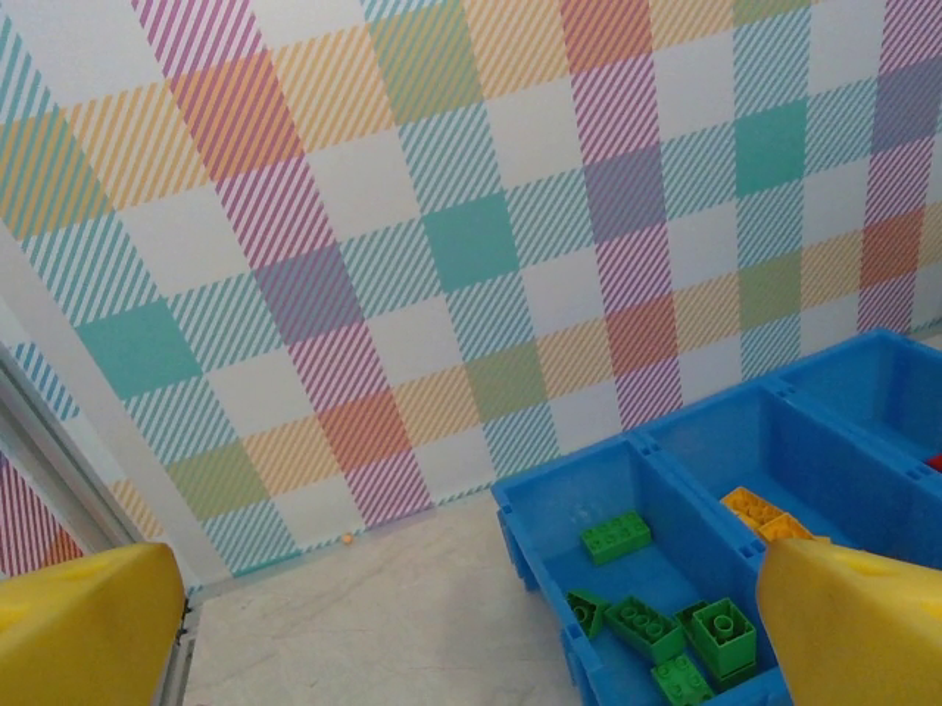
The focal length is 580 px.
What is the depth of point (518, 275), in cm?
62.6
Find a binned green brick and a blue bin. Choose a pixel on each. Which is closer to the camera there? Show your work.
Binned green brick: pixel (623, 536), depth ≈ 56.8 cm
Blue bin: pixel (829, 434), depth ≈ 50.3 cm
Compare the depths: 50.3 < 56.8
Closer: blue bin
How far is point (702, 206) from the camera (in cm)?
64.2
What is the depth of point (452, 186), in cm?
56.8
